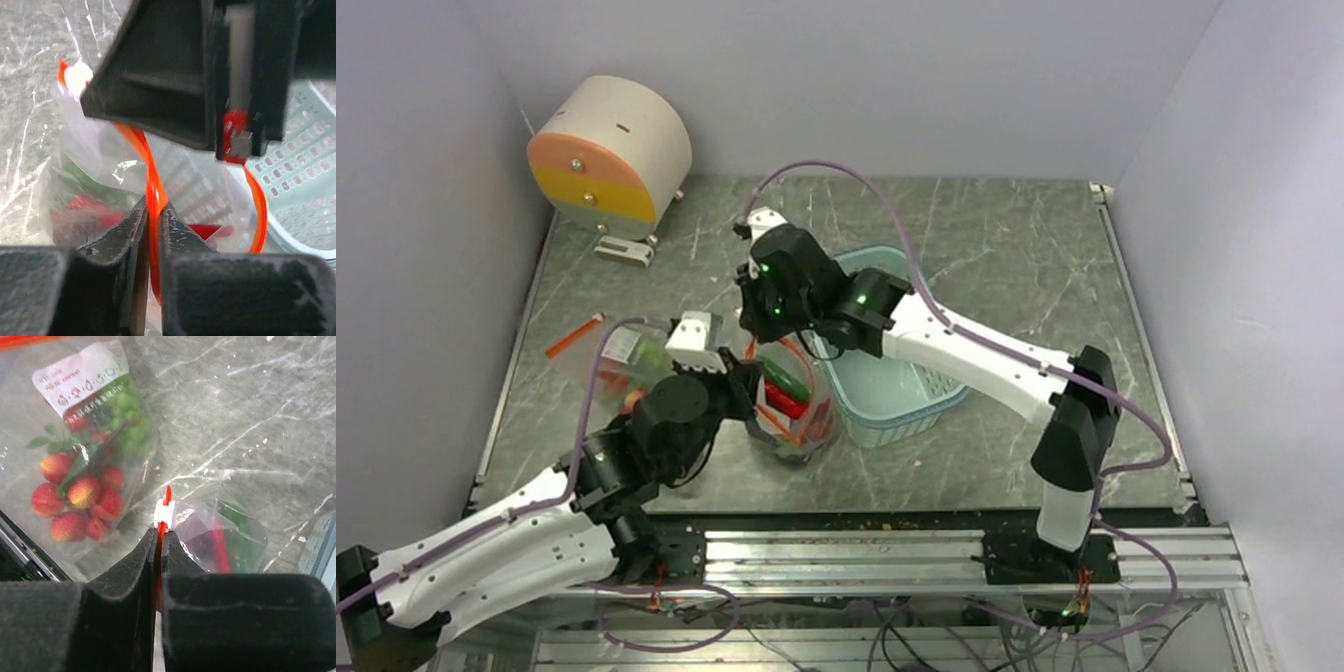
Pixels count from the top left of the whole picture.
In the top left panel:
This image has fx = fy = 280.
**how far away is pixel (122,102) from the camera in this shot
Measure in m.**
0.131 m

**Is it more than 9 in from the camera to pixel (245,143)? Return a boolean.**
false

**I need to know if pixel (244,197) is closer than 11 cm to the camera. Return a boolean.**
false

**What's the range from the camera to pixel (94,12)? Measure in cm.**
48.9 cm

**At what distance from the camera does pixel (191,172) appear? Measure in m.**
0.276 m

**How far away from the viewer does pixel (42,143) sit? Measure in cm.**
35.4 cm

